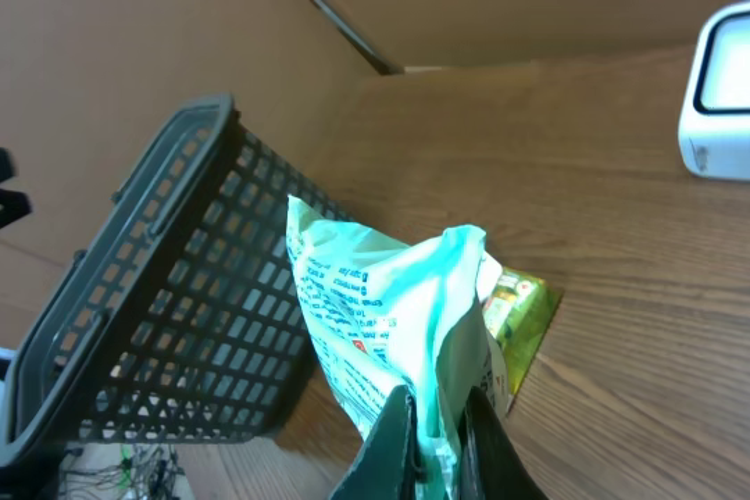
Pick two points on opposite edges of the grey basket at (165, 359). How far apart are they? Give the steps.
Real size ≈ 36.4 cm
Edge pixels: (75, 257), (299, 394)
Size in pixels = √((299 − 75)² + (394 − 257)²) = 263 px
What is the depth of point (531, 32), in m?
0.605
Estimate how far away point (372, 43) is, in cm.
89.2
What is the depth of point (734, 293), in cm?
35.5
